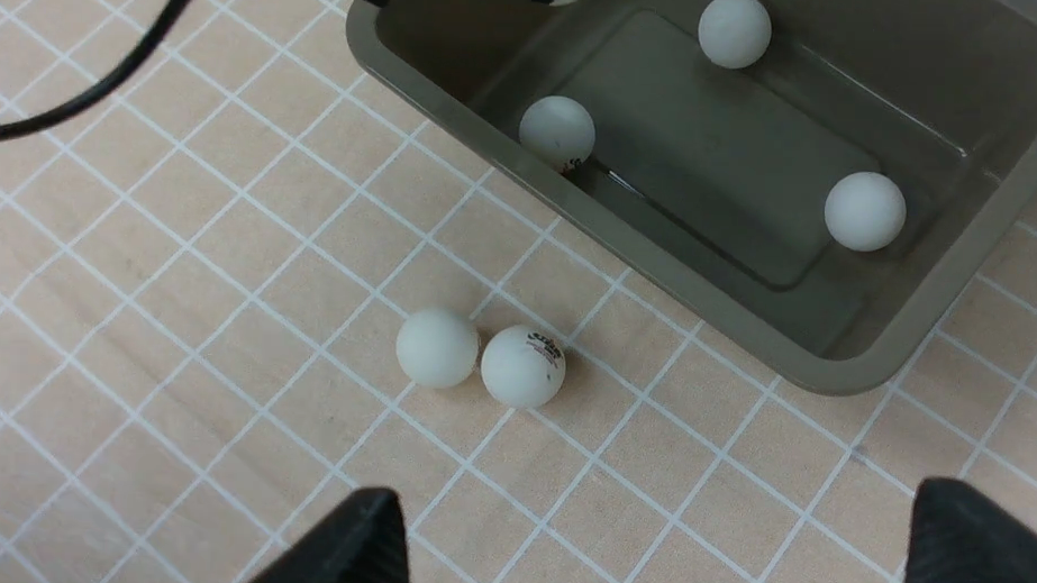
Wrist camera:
Q: Sweeping a ruler's edge top-to-bottom across the picture, which object does it meet first, the plain ball located at 735,25 or the white table tennis ball located at 865,210?
A: the plain ball
Q: Should a centred tool travel away from or towards the left side of the frame to grab the plain ball located at 735,25?
A: away from
Q: Which is nearer to bumping into the bottom border of the picture: the plain ball located at 735,25 or the white table tennis ball located at 865,210?
A: the white table tennis ball
